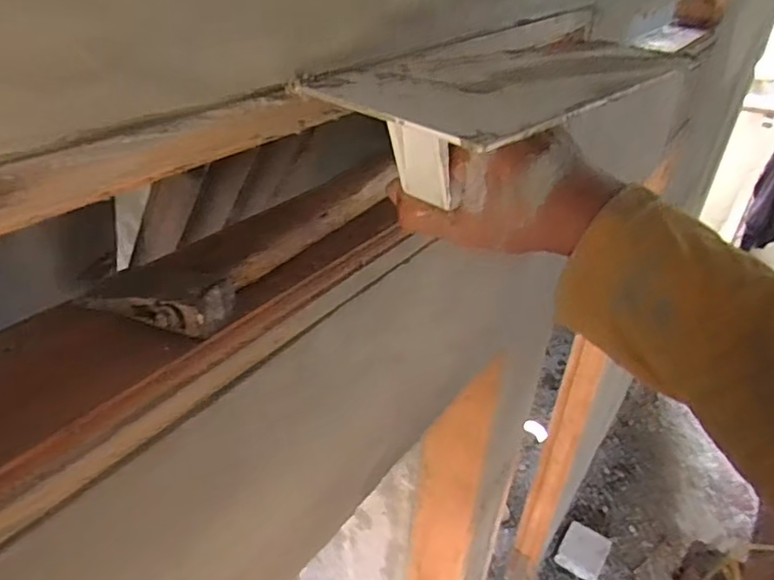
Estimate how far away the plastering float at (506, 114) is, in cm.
33.3
